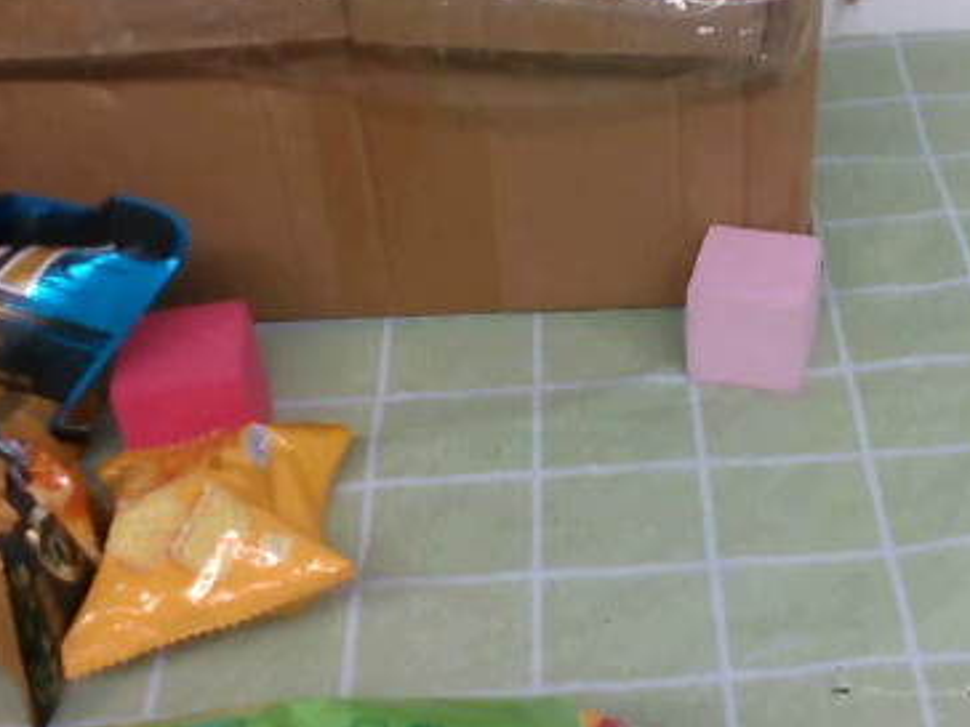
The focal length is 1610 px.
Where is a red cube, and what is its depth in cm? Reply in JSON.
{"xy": [193, 374], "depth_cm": 46.6}
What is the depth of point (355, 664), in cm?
43.5
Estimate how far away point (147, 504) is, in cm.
43.6
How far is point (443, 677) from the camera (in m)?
0.432
